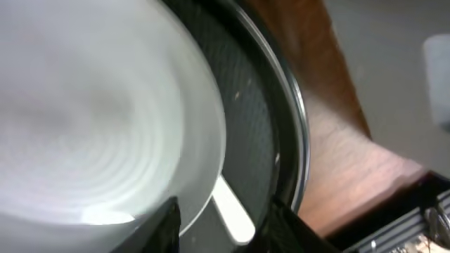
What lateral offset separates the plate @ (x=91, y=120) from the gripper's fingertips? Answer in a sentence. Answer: I'd say 81 mm to the left.
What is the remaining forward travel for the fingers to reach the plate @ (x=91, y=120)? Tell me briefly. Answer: 55 mm or so.
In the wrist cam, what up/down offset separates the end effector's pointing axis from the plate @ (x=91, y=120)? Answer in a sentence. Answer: I'd say 15 mm up.
